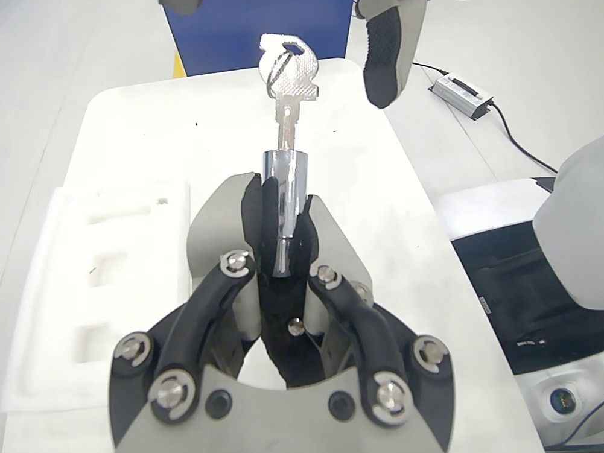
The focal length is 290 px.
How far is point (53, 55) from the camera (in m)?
1.777
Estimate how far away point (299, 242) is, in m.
0.109
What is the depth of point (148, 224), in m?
0.412
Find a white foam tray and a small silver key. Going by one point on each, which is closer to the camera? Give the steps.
White foam tray: at (110, 270), depth ≈ 37.7 cm
Small silver key: at (287, 73), depth ≈ 13.0 cm
Comparison: 13.0 < 37.7
Closer: small silver key
